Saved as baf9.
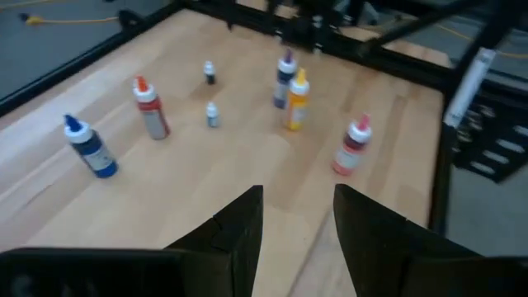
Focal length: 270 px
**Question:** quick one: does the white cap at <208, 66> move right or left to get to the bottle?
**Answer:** left

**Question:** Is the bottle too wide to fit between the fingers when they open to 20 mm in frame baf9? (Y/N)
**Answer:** Y

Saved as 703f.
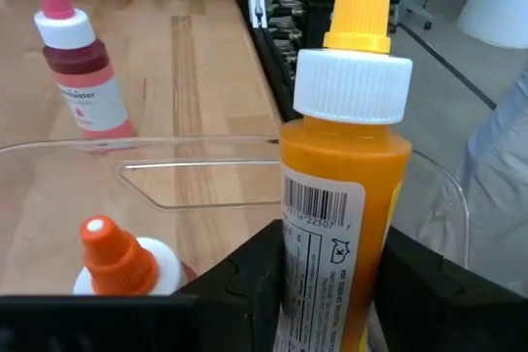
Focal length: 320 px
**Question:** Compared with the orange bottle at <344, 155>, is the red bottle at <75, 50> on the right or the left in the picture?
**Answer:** left

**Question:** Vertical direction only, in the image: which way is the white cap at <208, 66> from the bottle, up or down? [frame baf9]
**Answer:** up

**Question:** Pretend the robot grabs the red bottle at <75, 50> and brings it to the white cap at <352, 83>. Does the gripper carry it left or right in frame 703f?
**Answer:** right

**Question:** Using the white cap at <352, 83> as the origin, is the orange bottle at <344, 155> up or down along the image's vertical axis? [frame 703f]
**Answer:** down

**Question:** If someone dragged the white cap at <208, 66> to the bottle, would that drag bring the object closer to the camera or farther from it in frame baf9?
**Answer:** closer

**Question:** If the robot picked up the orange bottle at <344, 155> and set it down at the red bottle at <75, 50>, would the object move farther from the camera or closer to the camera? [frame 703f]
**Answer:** farther

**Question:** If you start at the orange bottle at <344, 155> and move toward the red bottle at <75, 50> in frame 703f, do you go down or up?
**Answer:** up

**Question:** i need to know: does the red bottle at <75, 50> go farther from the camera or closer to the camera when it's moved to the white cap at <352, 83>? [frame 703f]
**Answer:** closer

